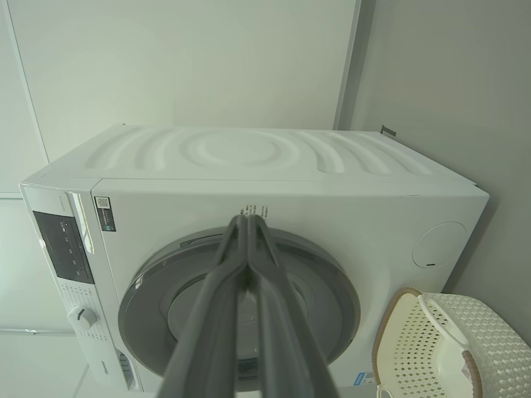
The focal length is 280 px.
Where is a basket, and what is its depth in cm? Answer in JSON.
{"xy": [479, 369], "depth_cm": 33.9}
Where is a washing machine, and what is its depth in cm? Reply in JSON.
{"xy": [369, 210], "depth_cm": 42.9}
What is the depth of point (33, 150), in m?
1.093
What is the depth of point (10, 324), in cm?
158.0
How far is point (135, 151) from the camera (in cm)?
53.7
